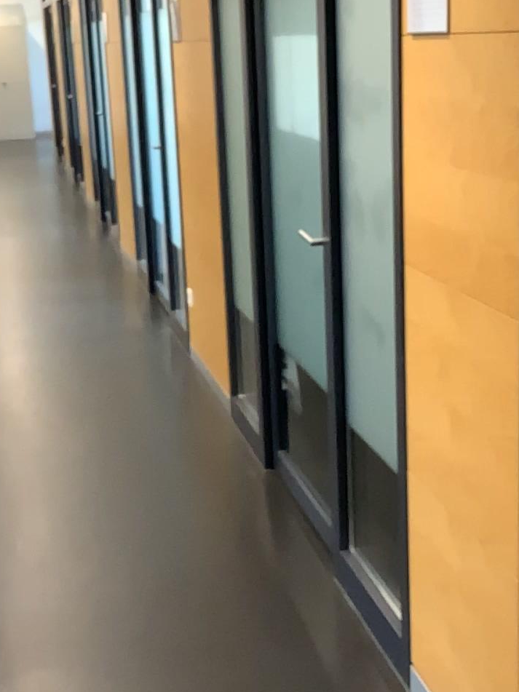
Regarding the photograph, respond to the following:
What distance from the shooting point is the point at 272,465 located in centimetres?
443

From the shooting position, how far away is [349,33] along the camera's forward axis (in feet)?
9.93

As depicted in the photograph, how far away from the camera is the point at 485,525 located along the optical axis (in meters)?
2.29

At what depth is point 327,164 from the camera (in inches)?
122

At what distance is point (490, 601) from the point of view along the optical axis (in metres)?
2.31

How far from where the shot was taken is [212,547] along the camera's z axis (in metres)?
3.76

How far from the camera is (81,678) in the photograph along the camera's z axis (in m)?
3.01

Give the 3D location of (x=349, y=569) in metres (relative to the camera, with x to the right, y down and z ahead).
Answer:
(0.27, 0.67, 3.57)

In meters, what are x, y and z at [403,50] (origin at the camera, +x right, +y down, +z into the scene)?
(0.31, -0.62, 2.46)

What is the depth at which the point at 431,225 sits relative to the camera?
2.33 metres

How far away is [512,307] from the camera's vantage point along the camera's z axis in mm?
2147
